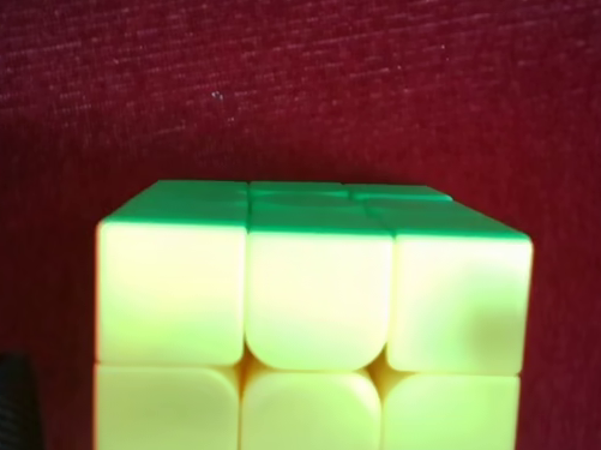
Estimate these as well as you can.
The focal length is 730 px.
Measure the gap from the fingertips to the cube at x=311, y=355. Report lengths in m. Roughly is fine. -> 0.02
